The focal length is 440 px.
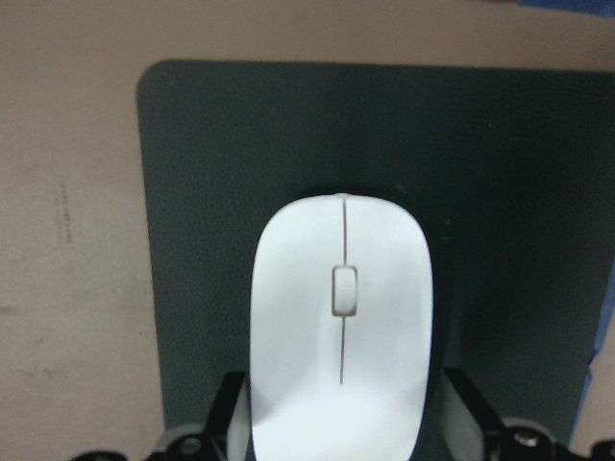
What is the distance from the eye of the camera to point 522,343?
6.68 inches

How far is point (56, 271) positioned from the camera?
0.507ft

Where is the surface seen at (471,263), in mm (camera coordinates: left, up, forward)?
(-57, -13, 159)

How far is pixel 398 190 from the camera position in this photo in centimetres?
15.0

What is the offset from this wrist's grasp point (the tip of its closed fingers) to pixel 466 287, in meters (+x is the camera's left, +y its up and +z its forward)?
(-0.045, 0.038, 0.002)

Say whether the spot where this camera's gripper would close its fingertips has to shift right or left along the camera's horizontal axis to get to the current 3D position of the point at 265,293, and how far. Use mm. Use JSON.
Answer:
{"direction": "left", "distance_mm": 25}

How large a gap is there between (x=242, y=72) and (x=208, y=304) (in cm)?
8.1

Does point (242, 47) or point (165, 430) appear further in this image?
point (165, 430)

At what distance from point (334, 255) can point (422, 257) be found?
2.8 cm

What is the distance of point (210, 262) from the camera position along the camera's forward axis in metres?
0.15

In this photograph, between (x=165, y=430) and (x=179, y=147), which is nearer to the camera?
(x=179, y=147)

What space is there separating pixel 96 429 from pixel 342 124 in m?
0.15

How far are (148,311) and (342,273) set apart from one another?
0.07 m

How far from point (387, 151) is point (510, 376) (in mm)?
103

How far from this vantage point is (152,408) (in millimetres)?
172

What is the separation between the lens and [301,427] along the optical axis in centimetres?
14.8

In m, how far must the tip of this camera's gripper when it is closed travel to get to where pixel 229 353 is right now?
0.04

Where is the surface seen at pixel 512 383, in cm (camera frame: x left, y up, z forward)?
(-7.9, -6.2, 17.5)

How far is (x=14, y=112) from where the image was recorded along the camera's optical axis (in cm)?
13.9

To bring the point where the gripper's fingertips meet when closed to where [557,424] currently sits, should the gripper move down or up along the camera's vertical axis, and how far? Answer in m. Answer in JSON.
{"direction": "down", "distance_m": 0.021}

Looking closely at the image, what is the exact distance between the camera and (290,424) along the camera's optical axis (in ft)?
0.48

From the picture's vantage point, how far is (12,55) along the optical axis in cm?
13.4

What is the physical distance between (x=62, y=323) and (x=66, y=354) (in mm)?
13

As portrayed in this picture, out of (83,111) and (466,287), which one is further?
(466,287)

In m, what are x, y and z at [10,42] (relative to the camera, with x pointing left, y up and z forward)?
(0.092, 0.056, 0.133)
